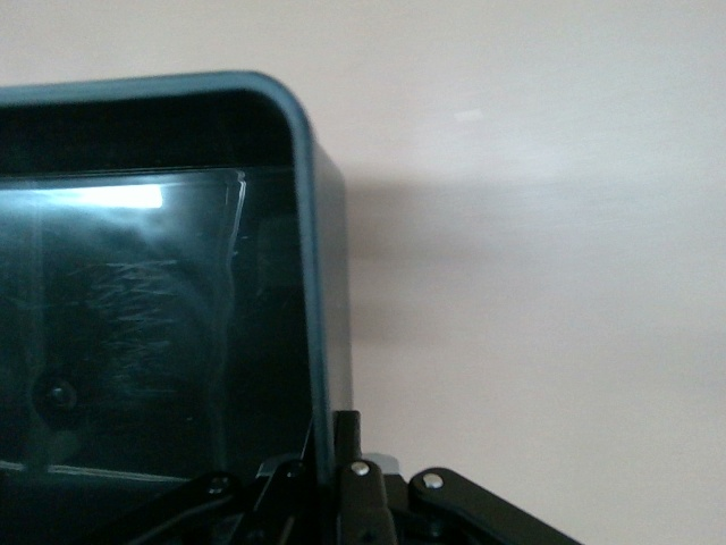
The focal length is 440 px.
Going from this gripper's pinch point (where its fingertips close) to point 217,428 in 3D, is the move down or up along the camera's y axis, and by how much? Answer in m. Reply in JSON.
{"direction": "down", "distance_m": 0.020}

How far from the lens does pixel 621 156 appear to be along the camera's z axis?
0.876 feet

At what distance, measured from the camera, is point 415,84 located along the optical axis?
0.279m

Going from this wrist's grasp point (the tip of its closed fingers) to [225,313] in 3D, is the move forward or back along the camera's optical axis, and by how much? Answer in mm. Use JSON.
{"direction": "forward", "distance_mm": 52}

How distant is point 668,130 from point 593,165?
4.5 cm

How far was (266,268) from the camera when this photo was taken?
21.1cm

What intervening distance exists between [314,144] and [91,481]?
0.235 metres

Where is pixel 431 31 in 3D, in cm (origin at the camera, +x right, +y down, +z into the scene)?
(4.1, -15.1, 27.1)

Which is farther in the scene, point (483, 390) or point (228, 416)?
point (483, 390)

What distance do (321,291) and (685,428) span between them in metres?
0.309

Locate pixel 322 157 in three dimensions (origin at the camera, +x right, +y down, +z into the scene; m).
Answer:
(-0.012, -0.031, 0.117)

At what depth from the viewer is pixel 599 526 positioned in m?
0.316

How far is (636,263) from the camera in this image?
27.8 cm

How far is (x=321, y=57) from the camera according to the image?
0.934 ft

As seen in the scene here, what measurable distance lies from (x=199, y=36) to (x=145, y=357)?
0.216 m

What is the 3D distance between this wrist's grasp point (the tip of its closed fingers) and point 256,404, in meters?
0.073

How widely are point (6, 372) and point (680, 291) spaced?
0.397m

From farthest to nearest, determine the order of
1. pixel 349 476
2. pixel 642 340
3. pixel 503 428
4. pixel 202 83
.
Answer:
pixel 503 428, pixel 642 340, pixel 349 476, pixel 202 83

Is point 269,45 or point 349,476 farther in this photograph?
point 269,45

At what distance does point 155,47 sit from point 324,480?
311 mm

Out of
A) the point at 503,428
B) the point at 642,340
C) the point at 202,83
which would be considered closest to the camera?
the point at 202,83

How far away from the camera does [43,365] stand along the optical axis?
230 mm

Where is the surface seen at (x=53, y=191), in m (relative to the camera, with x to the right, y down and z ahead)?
(-0.153, -0.041, 0.213)

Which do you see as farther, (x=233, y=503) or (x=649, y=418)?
(x=649, y=418)

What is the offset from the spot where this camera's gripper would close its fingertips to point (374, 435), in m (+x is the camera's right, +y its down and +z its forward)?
(0.018, 0.062, 0.168)

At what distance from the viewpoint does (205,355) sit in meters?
0.219

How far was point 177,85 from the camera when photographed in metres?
0.092
